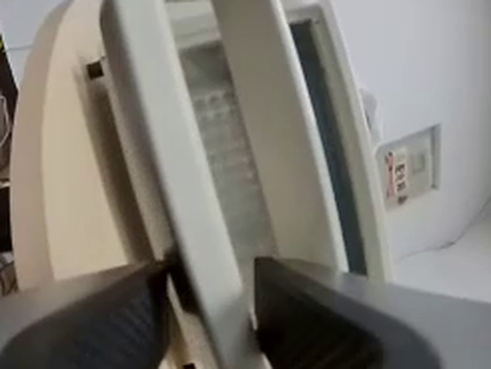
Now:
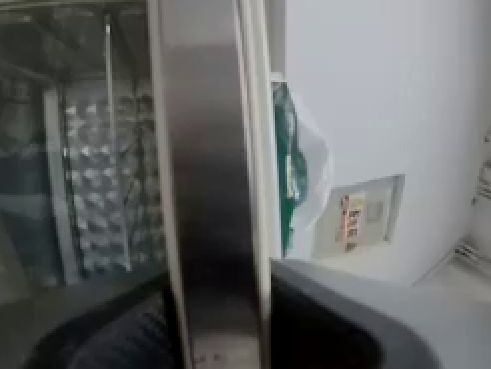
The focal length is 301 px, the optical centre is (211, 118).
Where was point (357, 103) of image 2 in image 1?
[384, 67]
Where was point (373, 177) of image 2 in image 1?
[411, 131]
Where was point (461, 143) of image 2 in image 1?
[487, 85]
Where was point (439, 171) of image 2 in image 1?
[471, 115]
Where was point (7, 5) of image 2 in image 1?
[204, 45]
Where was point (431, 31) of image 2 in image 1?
out of view
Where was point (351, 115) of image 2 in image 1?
[380, 78]
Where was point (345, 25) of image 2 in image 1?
out of view
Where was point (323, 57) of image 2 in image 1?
[346, 32]
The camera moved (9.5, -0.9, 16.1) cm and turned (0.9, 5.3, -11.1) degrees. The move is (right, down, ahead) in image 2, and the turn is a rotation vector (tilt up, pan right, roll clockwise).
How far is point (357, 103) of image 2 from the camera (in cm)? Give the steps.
In image 1: (384, 67)
Lens distortion: too large to triangulate
Estimated depth ~ 127.4 cm
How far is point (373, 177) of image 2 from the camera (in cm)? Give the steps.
In image 1: (411, 131)
Lens distortion: too large to triangulate
Estimated depth ~ 140.3 cm
